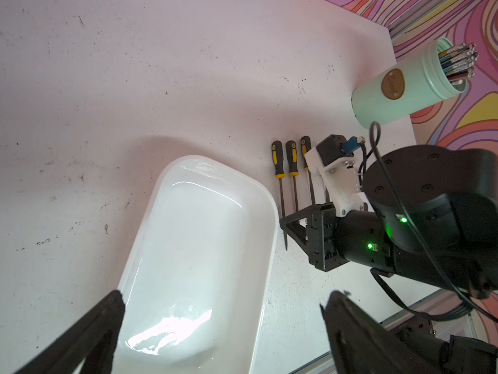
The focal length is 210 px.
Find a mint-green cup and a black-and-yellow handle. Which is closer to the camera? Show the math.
Mint-green cup: pixel (383, 100), depth ≈ 43.9 cm
Black-and-yellow handle: pixel (277, 146), depth ≈ 37.1 cm
Compare the depths: 37.1 < 43.9
Closer to the camera: black-and-yellow handle
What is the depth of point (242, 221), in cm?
32.4
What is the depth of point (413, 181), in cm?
15.7
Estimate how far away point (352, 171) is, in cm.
25.8
